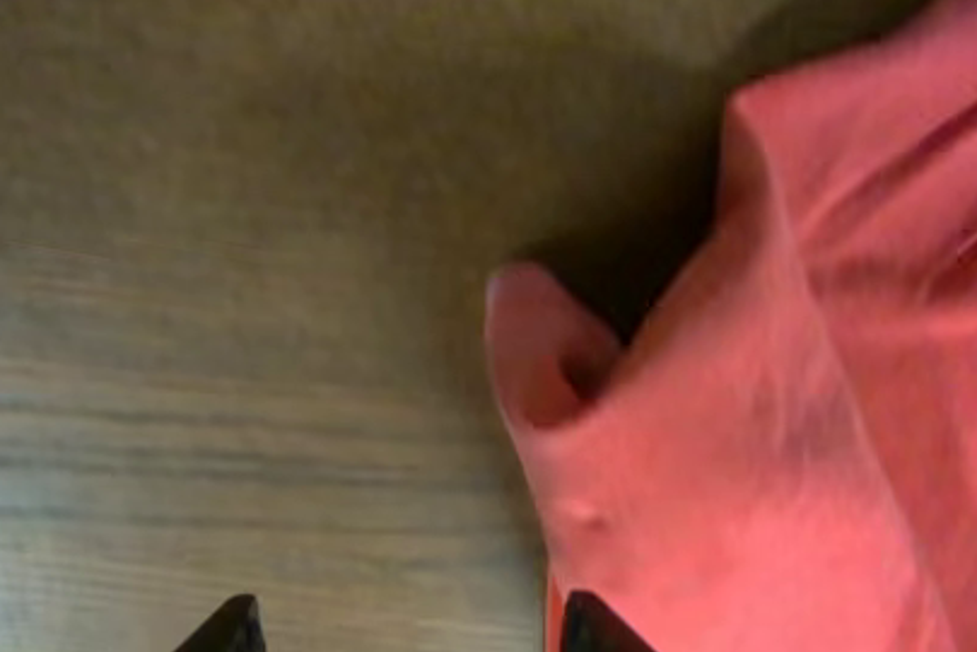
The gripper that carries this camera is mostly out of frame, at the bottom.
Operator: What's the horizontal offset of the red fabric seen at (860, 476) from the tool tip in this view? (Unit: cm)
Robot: right 8.2 cm
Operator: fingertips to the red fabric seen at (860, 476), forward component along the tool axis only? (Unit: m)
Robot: ~0.049 m
